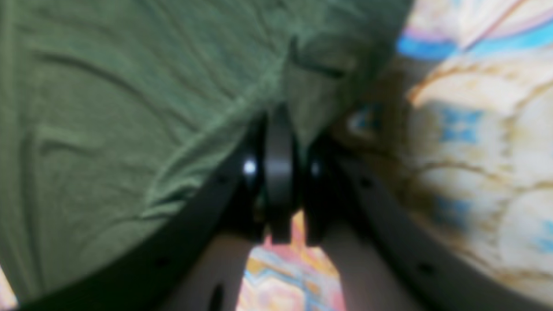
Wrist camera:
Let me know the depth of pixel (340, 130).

4.3 in

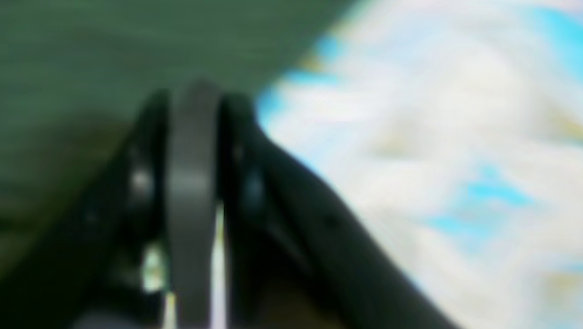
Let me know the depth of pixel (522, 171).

6.9 in

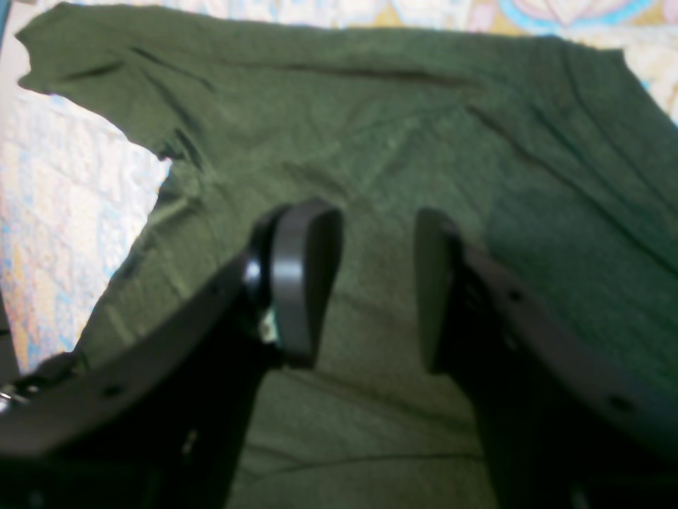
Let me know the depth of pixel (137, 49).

14.6 in

